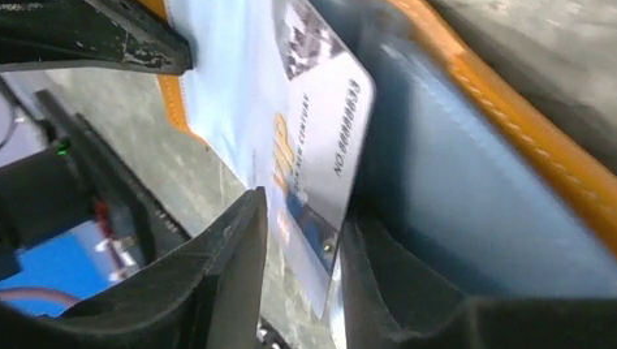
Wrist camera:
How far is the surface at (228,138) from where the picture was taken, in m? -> roughly 0.181 meters
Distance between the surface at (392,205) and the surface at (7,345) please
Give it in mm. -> roughly 93 millimeters
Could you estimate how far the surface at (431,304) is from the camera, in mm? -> roughly 77 millimeters
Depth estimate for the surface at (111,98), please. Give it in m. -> roughly 0.323 meters
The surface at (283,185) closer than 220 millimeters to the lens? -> yep
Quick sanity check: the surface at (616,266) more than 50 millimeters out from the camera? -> yep
